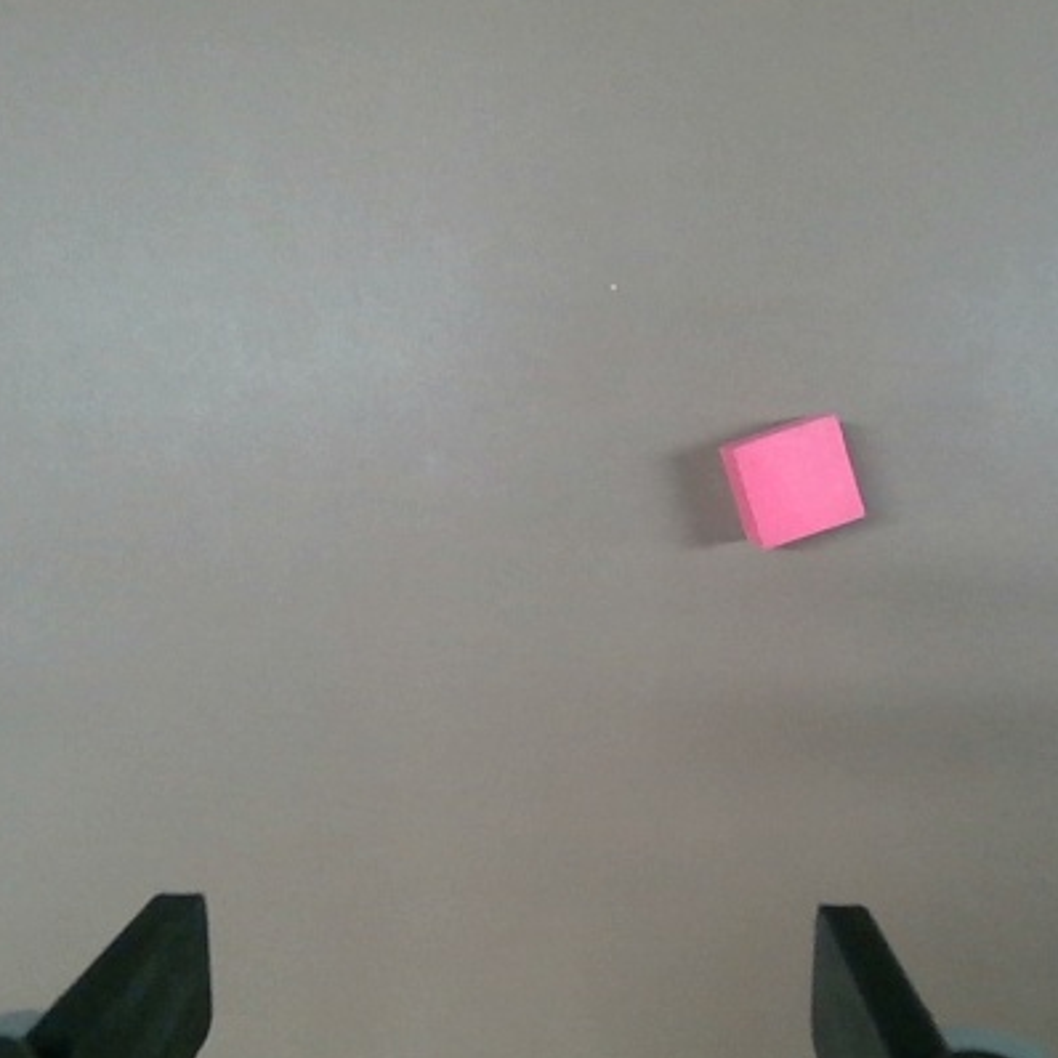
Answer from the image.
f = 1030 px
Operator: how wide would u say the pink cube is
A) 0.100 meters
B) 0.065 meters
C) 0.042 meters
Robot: B
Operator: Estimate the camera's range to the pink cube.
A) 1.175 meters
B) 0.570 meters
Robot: B
